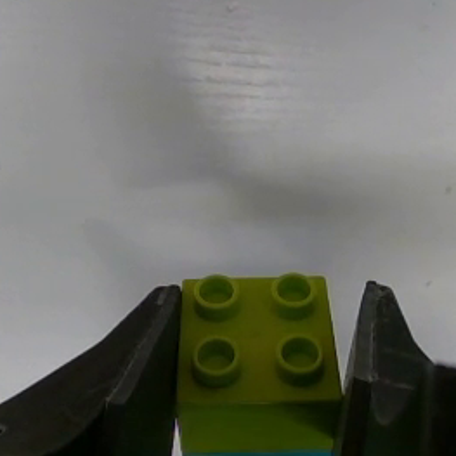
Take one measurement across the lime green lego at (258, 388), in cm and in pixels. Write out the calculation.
Actual size ~ 3.6 cm
Edge pixels: (256, 278), (260, 452)
Apparent size = sqrt((260 - 256)**2 + (452 - 278)**2) = 174 px
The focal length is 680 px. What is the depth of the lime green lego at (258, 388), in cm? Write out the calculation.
Distance from the camera = focal length * actual size / apparent size = 680 * 3.6 / 174 = 14.1 cm
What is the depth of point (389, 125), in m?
0.264
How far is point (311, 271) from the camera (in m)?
0.307
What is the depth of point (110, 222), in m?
0.249
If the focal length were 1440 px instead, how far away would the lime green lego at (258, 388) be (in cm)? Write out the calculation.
Distance from the camera = focal length * actual size / apparent size = 1440 * 3.6 / 174 = 29.8 cm
